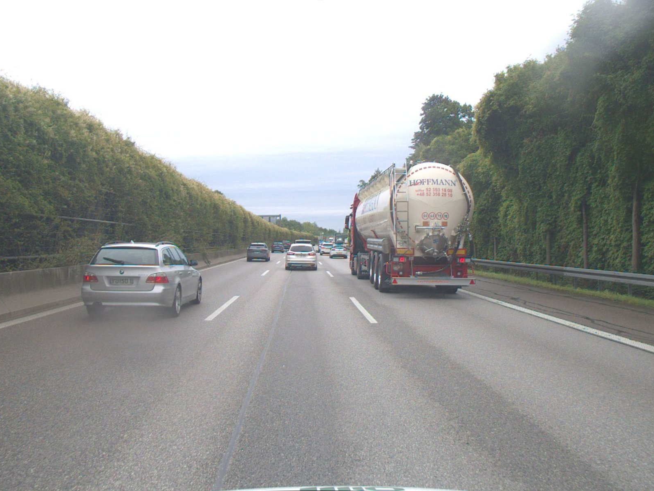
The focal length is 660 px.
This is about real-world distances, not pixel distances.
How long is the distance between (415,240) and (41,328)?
32.1 feet

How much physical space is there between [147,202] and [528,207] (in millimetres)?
17770

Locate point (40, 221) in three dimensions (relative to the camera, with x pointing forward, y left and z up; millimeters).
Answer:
(15802, 6898, 548)

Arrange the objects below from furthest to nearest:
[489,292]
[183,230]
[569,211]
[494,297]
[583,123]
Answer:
[183,230]
[569,211]
[583,123]
[489,292]
[494,297]

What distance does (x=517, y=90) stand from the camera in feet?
93.9

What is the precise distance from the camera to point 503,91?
29066mm

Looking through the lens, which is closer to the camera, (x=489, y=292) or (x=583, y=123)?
(x=489, y=292)

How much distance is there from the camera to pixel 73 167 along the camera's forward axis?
18.2m

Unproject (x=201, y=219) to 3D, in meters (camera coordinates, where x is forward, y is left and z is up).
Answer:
(40.77, 7.78, 1.51)

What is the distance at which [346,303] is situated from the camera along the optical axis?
16993mm

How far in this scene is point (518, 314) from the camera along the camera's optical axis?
14.9 meters

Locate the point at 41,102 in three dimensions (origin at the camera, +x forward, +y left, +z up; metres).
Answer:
(16.50, 7.20, 3.44)

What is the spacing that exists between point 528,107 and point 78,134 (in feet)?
57.4

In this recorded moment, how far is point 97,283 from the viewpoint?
11.1 metres

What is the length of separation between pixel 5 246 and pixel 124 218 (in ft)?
31.6

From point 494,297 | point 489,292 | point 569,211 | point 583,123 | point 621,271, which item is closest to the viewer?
point 494,297

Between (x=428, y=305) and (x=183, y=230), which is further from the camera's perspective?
(x=183, y=230)

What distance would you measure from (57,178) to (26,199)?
2633mm

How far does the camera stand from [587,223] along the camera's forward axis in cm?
2605

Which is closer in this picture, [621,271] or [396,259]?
[396,259]

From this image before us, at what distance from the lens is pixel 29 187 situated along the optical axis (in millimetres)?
15569

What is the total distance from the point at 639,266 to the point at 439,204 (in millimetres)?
8830

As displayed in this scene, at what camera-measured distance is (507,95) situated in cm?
2936
